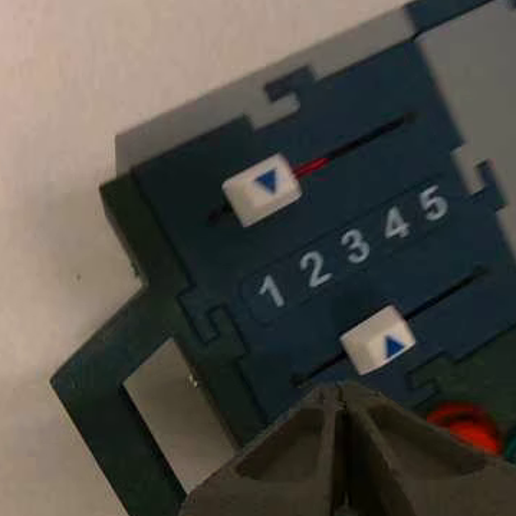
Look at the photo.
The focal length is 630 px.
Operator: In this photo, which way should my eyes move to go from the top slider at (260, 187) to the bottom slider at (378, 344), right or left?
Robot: right
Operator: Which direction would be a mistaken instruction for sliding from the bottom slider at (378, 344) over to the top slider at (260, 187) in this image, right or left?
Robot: right
